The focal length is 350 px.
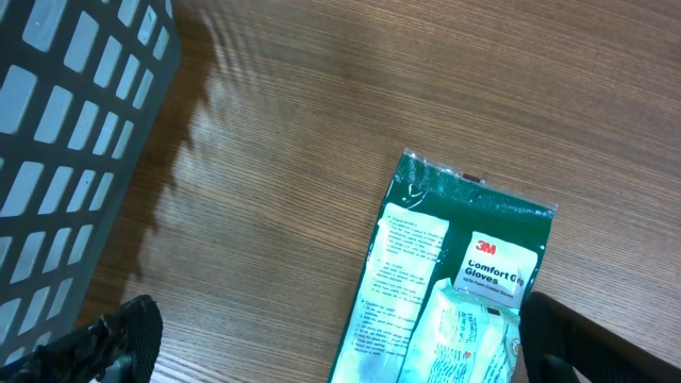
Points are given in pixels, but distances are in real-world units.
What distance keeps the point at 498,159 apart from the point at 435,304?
132 mm

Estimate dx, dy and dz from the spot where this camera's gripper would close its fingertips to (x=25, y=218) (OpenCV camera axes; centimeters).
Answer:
(-15.1, -2.1, 6.9)

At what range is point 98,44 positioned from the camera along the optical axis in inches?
6.73

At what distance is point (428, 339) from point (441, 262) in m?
0.058

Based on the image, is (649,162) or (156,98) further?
(649,162)

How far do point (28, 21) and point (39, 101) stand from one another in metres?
0.034

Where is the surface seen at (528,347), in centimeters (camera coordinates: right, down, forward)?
(4.9, 4.0, 8.9)

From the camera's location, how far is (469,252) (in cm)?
27.1

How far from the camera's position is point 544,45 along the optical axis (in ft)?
0.976

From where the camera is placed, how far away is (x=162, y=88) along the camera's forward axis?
0.268 m

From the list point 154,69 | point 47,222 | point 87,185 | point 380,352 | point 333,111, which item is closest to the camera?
point 47,222

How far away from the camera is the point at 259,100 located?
285mm

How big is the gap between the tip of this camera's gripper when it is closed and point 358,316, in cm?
18.0

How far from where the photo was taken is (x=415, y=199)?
27.7 centimetres

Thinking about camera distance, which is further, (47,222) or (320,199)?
(320,199)

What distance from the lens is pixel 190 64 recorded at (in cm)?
28.5

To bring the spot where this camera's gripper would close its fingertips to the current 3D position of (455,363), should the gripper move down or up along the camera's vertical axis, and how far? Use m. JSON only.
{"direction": "down", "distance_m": 0.083}

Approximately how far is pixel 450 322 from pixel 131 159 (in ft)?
0.856

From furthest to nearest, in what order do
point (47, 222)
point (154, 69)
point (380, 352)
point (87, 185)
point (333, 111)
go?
point (333, 111) → point (380, 352) → point (154, 69) → point (87, 185) → point (47, 222)

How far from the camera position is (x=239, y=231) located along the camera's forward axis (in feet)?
0.914

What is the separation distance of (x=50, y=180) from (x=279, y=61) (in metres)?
0.182

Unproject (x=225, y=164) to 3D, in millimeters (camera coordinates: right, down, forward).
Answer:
(-95, -23, 281)

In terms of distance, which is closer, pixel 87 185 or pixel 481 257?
pixel 87 185

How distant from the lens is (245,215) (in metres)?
0.279

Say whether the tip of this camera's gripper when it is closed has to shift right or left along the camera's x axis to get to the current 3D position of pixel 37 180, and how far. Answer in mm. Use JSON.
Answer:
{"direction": "left", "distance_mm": 144}

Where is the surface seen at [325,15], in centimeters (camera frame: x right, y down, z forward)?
(-1.4, -15.0, 29.1)

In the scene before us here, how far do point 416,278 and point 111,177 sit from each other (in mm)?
232
